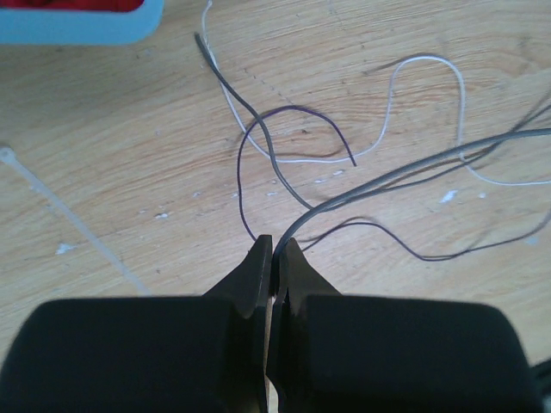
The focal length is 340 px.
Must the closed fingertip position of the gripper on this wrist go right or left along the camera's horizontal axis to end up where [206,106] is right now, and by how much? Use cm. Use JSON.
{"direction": "left", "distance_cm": 3.7}

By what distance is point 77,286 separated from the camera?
236 millimetres

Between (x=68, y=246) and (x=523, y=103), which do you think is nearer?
(x=68, y=246)

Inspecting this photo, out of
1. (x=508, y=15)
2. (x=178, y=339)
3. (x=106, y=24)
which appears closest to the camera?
(x=178, y=339)

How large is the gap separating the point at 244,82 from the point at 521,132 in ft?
0.781

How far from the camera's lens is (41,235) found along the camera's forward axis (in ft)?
0.724

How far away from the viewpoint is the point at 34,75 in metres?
0.194

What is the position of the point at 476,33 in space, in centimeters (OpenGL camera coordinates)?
(15.3, 12.7, -24.8)

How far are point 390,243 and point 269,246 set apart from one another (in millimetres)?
191

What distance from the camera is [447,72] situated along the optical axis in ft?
0.828

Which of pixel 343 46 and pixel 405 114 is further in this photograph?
pixel 405 114

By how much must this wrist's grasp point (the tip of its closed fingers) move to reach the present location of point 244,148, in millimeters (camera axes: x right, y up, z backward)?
(-12, 57, -85)

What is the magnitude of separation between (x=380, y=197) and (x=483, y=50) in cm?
13.4

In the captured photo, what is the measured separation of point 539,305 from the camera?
1.164ft

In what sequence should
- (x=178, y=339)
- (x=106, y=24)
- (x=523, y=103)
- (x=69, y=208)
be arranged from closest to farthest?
(x=178, y=339)
(x=106, y=24)
(x=69, y=208)
(x=523, y=103)

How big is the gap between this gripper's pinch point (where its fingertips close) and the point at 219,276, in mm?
121

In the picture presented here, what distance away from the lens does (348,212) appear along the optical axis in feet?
0.881

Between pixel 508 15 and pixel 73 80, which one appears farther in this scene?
pixel 508 15

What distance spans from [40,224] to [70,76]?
96mm

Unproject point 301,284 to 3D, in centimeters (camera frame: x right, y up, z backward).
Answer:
(0.8, -2.1, -9.0)

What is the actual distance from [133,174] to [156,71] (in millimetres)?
67

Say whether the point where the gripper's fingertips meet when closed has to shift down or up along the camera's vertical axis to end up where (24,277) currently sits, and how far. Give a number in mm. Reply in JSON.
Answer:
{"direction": "down", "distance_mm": 31}

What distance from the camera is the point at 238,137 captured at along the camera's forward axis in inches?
9.12

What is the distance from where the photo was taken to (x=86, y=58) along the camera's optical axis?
19.7 cm

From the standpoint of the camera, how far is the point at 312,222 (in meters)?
0.264

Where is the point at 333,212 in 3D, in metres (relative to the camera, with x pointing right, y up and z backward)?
(0.048, -0.006, -0.265)

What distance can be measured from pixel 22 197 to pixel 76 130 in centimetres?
5.5
